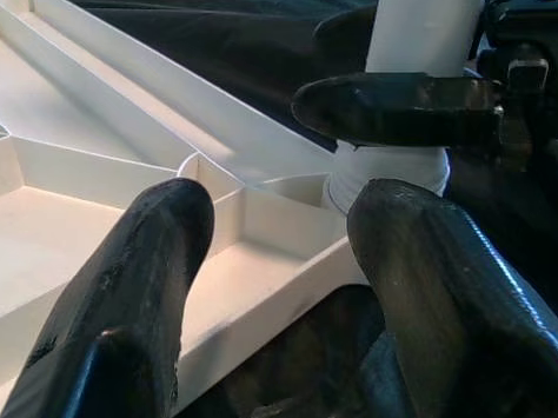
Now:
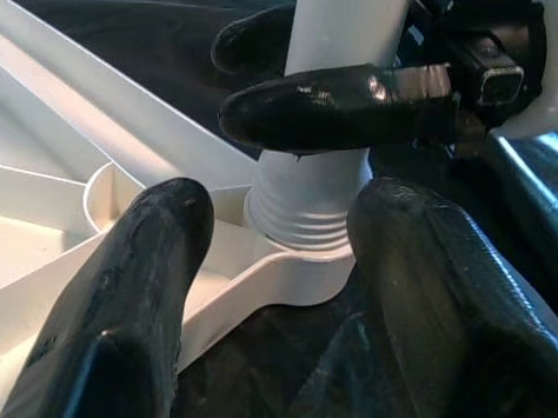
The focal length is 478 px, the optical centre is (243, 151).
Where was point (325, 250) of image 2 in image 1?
hidden
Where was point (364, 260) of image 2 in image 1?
on the gripper
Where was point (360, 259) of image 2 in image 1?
on the gripper
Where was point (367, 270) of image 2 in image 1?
on the gripper
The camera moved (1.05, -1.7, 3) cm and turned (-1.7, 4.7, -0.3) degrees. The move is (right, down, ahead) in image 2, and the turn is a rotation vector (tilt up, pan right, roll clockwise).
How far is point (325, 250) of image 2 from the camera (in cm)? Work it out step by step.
Same point in image 1: hidden, so can't triangulate
Estimated depth ≈ 17.5 cm
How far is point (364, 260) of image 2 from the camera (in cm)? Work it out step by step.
Same point in image 1: it moves with the camera, so can't triangulate
Estimated depth ≈ 9.5 cm
